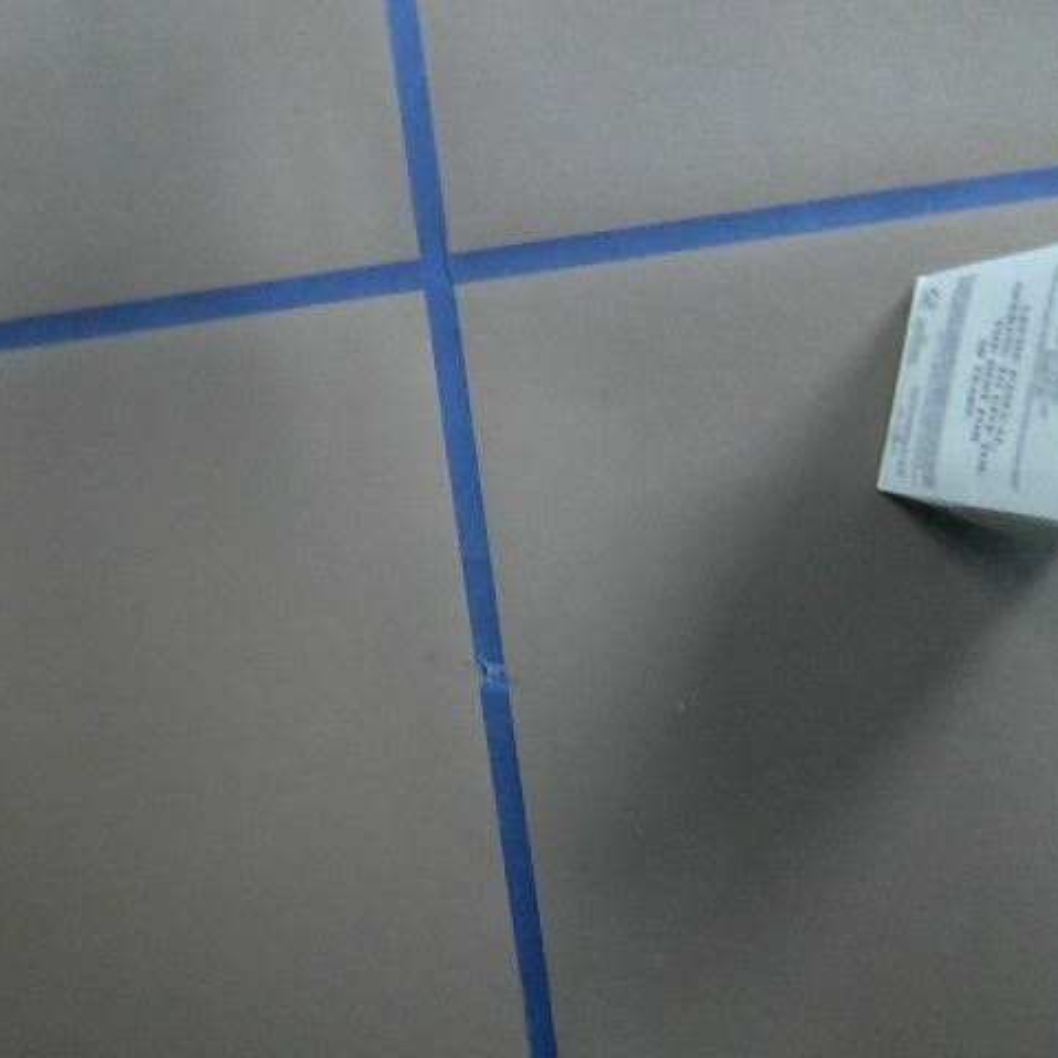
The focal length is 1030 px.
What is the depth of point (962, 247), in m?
0.326
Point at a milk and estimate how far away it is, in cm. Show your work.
Position in the image: (997, 397)
Endpoints: (981, 261), (981, 521)
Apparent size = 521 − 261 = 260 px
Physical size ≈ 7.4 cm
Depth = focal length × physical size / apparent size = 1030 × 7.4 / 260 = 29.3 cm
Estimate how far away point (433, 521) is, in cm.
33.6
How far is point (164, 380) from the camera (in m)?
0.329
